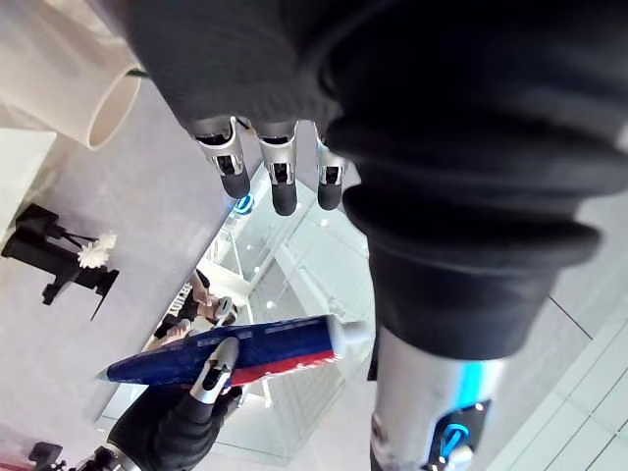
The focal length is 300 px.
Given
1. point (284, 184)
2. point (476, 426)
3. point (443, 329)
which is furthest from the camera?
point (284, 184)

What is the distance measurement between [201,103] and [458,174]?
0.269 ft

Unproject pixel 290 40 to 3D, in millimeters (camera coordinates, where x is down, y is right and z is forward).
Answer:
(-47, -7, 68)

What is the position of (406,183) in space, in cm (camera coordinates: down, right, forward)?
(-1.4, 1.9, 6.9)

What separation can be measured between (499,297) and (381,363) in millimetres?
62

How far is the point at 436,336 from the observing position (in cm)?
9.2

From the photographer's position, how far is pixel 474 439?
13.0cm

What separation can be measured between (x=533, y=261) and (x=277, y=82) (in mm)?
77

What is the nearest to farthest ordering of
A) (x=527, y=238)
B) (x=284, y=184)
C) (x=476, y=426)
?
(x=527, y=238) < (x=476, y=426) < (x=284, y=184)

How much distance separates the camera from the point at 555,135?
0.053 m

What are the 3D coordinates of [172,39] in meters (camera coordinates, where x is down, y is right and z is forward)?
(-0.051, -0.038, 0.074)

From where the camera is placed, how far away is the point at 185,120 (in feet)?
0.364

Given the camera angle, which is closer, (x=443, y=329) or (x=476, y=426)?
(x=443, y=329)

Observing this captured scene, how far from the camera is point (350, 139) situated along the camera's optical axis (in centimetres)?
7.4

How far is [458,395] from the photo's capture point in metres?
0.114

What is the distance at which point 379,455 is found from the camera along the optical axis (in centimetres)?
14.3

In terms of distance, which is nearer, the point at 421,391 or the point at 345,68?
the point at 345,68

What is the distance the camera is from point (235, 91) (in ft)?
0.292

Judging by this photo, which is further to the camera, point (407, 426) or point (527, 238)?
point (407, 426)

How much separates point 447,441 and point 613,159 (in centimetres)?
12.4

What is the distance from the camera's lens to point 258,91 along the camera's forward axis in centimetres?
8.6

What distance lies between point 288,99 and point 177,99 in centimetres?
4.1

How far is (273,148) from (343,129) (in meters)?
0.109
